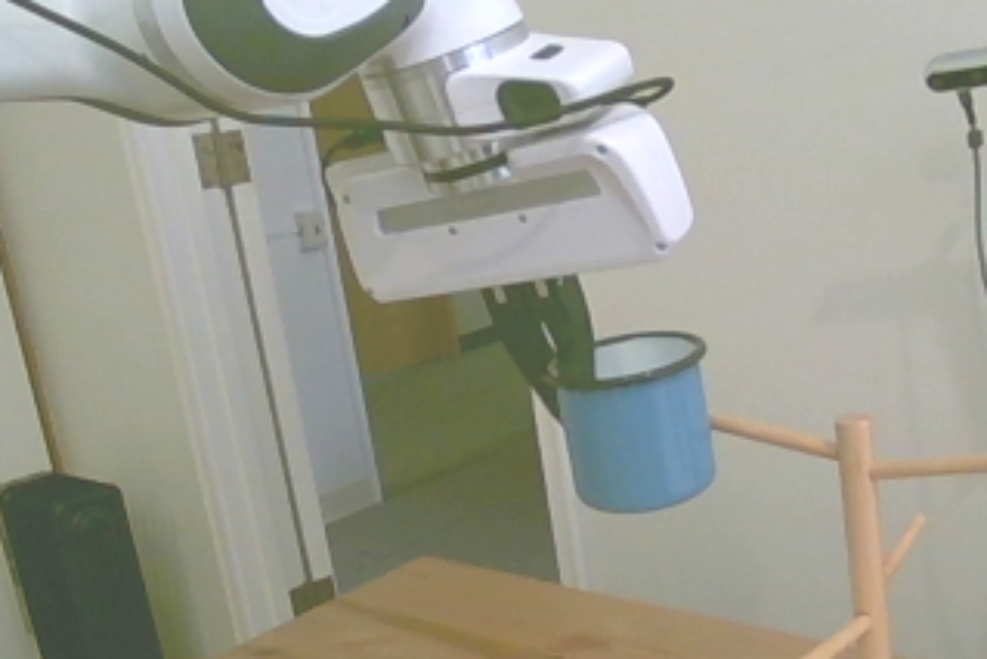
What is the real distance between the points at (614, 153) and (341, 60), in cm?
13.1
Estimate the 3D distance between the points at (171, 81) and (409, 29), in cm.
10.9
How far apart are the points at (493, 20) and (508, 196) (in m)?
0.088
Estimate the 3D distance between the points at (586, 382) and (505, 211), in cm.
11.1
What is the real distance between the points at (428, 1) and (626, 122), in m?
0.107
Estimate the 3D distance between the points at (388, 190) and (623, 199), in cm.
13.8
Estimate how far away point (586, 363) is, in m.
0.686
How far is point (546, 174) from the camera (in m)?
0.612
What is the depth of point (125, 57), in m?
0.557
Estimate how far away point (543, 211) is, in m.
0.621
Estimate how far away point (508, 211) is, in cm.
63.0
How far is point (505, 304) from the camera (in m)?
0.671
